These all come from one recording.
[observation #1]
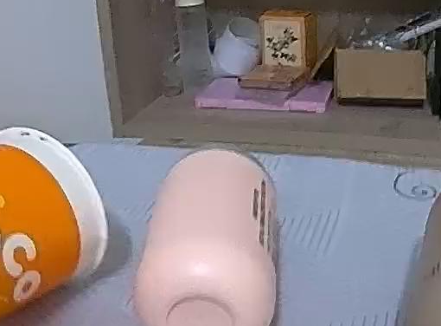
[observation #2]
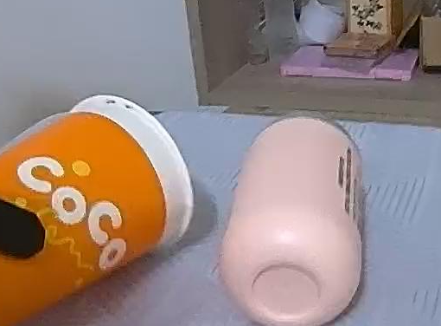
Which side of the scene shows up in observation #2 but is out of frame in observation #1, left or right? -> left
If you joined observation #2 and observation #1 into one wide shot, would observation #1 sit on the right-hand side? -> yes
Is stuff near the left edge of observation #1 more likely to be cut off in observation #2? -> no
